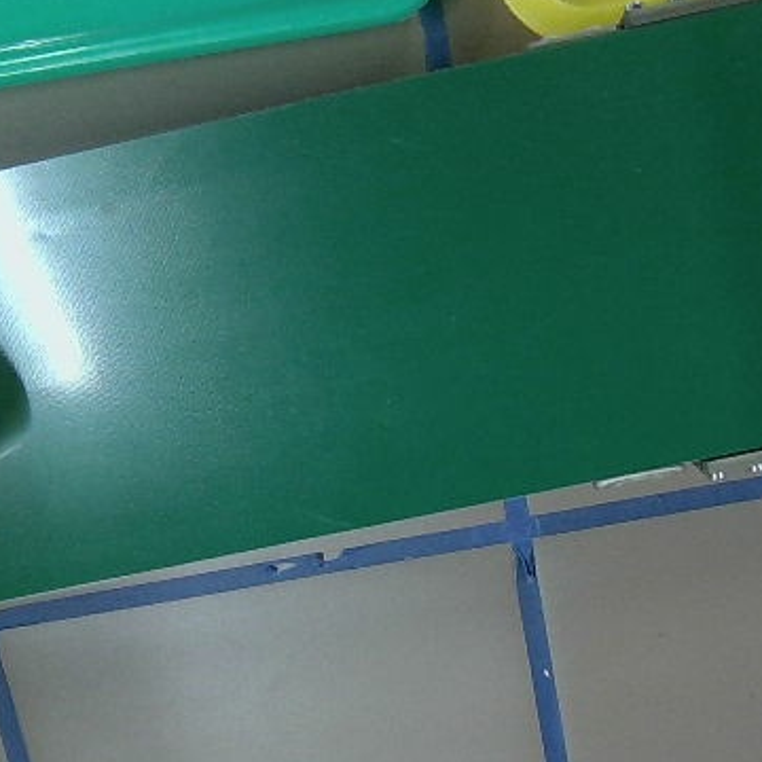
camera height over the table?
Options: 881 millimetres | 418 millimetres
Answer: 418 millimetres
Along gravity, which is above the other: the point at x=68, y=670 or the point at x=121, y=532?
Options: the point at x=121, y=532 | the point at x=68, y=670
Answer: the point at x=121, y=532
